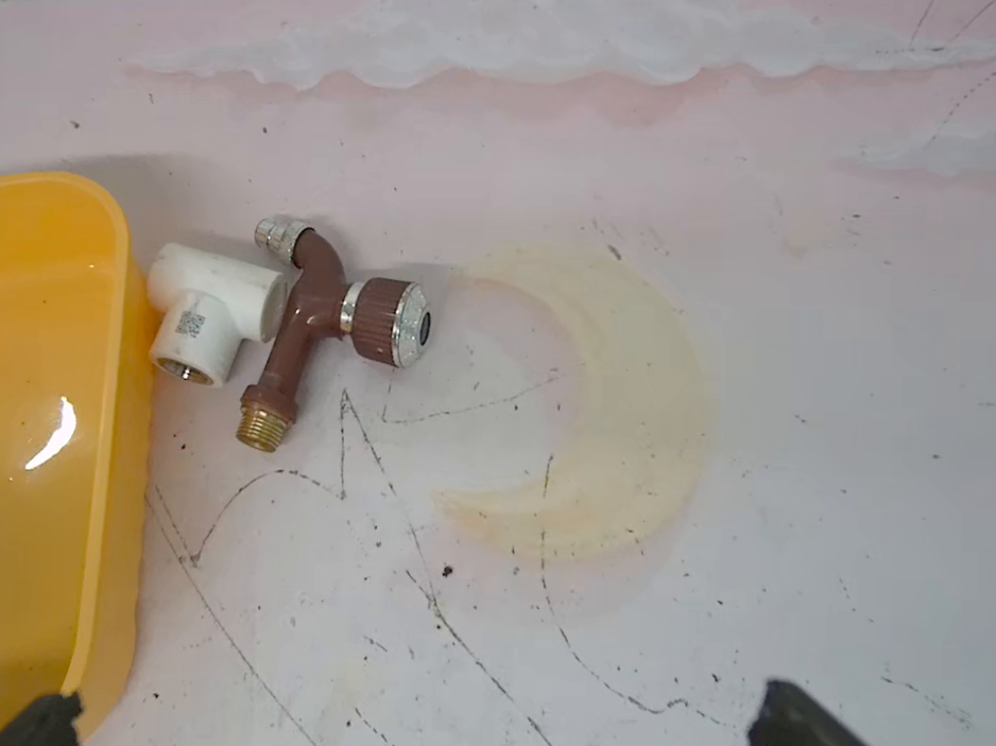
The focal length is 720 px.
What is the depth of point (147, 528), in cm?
33.2
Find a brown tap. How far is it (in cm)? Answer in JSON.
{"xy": [377, 309], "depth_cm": 32.7}
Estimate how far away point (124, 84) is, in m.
0.451
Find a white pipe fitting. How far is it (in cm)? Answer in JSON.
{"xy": [221, 299], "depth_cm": 34.1}
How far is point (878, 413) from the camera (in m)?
0.324
